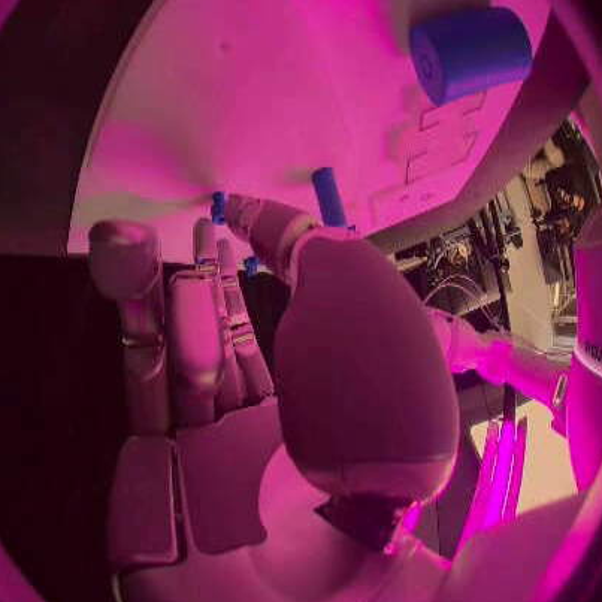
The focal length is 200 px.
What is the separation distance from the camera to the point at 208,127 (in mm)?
79

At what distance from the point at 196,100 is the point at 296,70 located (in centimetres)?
4.7

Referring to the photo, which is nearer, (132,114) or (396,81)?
(132,114)

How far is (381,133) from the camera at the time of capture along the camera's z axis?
12.2 centimetres

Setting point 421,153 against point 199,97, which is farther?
point 421,153

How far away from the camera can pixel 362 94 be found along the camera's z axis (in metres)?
0.088

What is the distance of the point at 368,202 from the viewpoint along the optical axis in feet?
0.727

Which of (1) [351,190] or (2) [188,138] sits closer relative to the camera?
(2) [188,138]

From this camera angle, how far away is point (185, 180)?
104mm

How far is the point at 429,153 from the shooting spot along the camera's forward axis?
0.127 metres

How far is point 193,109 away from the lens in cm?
6.6

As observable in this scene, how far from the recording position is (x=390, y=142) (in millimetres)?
132

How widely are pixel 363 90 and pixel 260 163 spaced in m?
0.075

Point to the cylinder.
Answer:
[471,51]

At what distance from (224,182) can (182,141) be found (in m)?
0.046

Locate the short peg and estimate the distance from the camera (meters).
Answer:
[326,196], 0.126 meters

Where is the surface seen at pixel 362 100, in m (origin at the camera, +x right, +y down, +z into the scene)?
(0.039, -0.092, 0.092)

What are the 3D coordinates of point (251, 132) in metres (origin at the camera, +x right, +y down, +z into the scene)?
(-0.026, -0.076, 0.094)

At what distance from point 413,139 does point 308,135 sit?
0.081 m
